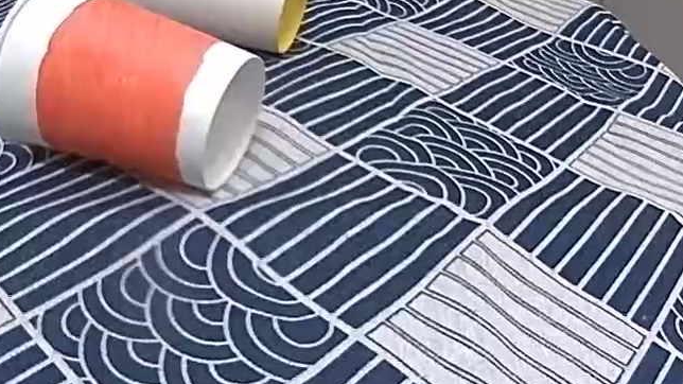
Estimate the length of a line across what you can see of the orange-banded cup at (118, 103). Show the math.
Physical span: about 5.8 cm
Endpoints: (103, 160), (145, 10)
Span in the image = sqrt((145 - 103)^2 + (160 - 10)^2) = 156 px
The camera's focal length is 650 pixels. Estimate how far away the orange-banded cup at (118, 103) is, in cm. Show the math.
Depth = focal length * physical span / span in the image = 650 * 5.8 / 156 = 24.2 cm
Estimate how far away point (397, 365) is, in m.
0.189
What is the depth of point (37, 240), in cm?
22.8
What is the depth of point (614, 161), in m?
0.276
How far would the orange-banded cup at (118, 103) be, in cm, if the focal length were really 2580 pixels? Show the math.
Depth = focal length * physical span / span in the image = 2580 * 5.8 / 156 = 95.9 cm
